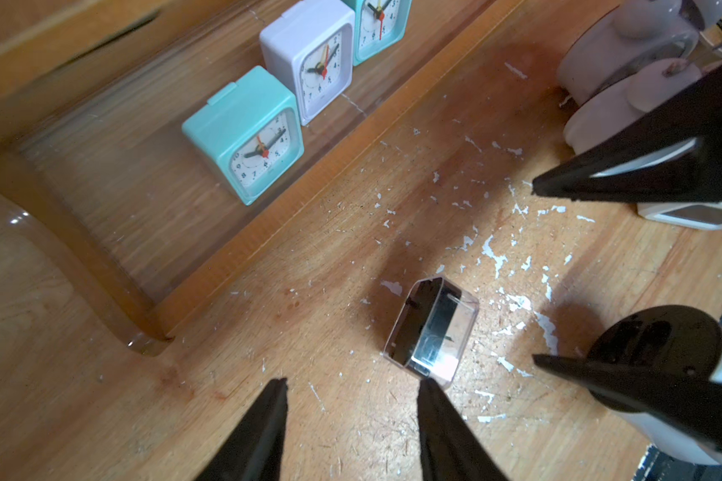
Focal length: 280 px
Input: If the hand keeps moving straight where it points, how far until the fingertips are level with the white square clock at column 306, row 42, in cm? Leave out the unit.
Output: 14.6
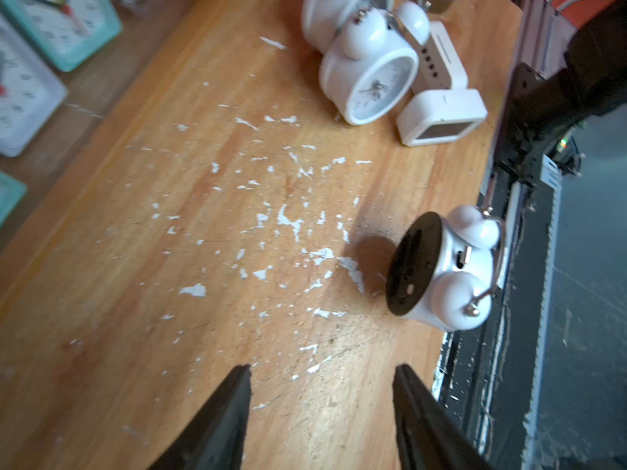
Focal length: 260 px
Input: If the hand keeps moving straight where it points, how far until the fingertips are level with the teal clock at column 67, row 28, in cm? Leave out the unit.
Output: 16.5
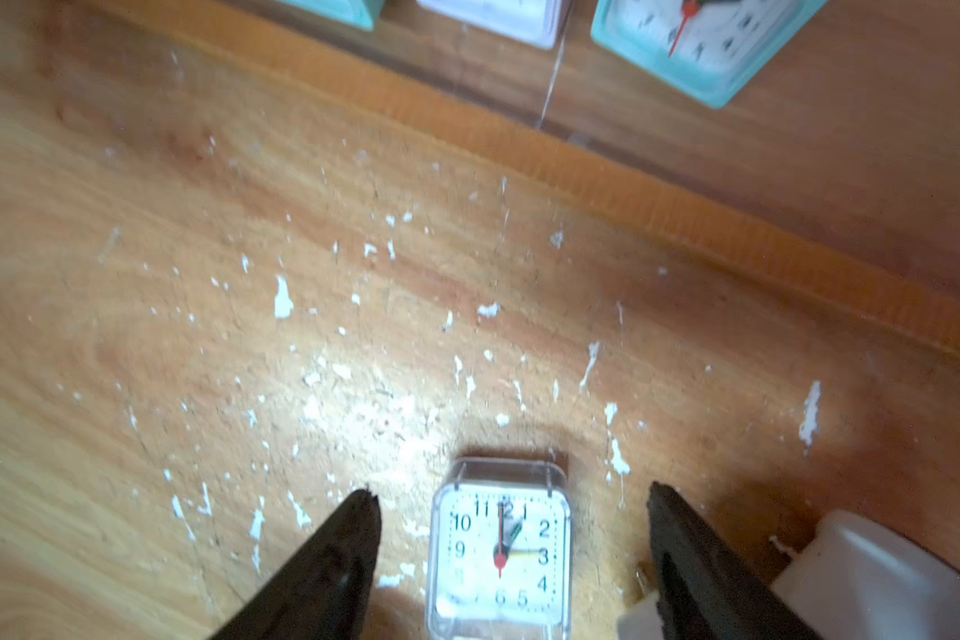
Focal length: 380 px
Input: If the hand keeps moving straight where it points, how far until the fingertips are level with the white clock at column 502, row 514, in cm? Leave out the unit.
Output: 4.3
